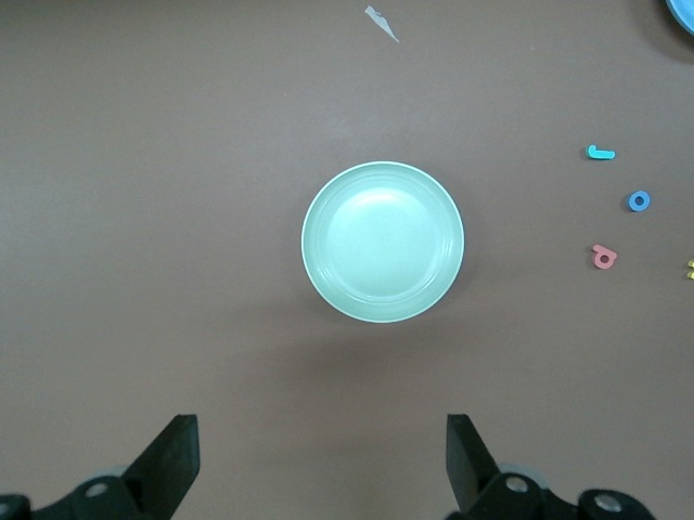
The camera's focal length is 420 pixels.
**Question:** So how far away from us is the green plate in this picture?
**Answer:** 20.9 in

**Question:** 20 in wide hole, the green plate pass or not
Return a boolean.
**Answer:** true

